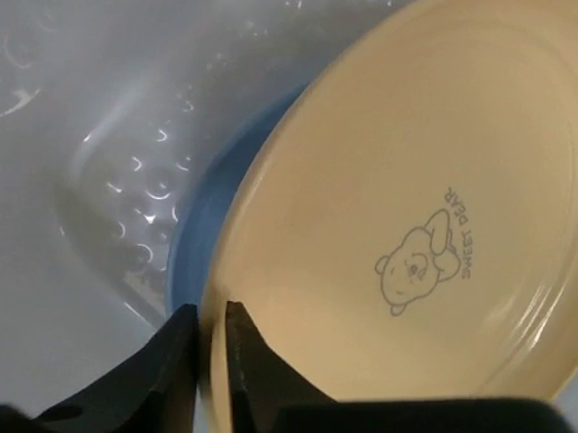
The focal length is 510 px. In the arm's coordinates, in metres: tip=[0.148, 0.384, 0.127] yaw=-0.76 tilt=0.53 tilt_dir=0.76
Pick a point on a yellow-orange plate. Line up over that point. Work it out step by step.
Yellow-orange plate: at (435, 232)
Where the gripper would land: (212, 314)
Gap right in the picture ≈ 0.077 m
Gap up in the picture ≈ 0.014 m
Picture right, in the arm's axes = (cos(yaw), sin(yaw)) = (cos(-0.76), sin(-0.76)) = (0.725, -0.689)
Picture up, in the arm's axes = (-sin(yaw), cos(yaw)) = (0.689, 0.725)
Move = gap right × picture right + gap up × picture up = 0.077 × (0.725, -0.689) + 0.014 × (0.689, 0.725) = (0.065, -0.043) m
New position = tip + move = (0.148, 0.384) + (0.065, -0.043) = (0.213, 0.341) m
Distance to move = √(0.065² + (-0.043)²) = 0.078 m
Lined up before the move (within 0.02 m)? 0.078 ≥ 0.02, so no
